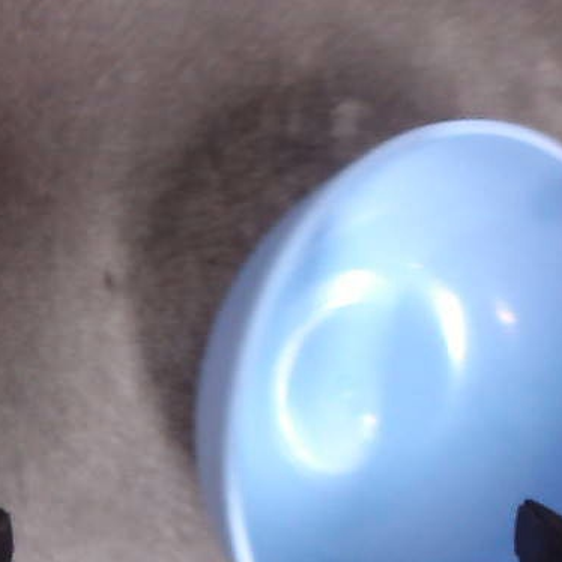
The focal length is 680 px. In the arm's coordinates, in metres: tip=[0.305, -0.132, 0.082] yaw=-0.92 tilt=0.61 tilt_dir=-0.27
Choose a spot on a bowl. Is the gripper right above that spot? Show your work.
Bowl: at (436, 418)
Going straight down, the gripper lands at: (156, 473)
Error right in the image ≈ 0.090 m
Error up in the image ≈ 0.011 m
Image right, in the arm's axes = (cos(yaw), sin(yaw)) = (cos(-0.92), sin(-0.92)) = (0.606, -0.796)
Image up, in the arm's axes = (-sin(yaw), cos(yaw)) = (0.796, 0.606)
Move = error right · image right + error up · image up = 0.090 · (0.606, -0.796) + 0.011 · (0.796, 0.606) = (0.063, -0.065) m
New position = tip + move = (0.305, -0.132) + (0.063, -0.065) = (0.368, -0.197) m
Length of the move = √(0.063² + (-0.065)²) = 0.091 m
Lined up (within 0.02 m)? 0.091 ≥ 0.02, so no
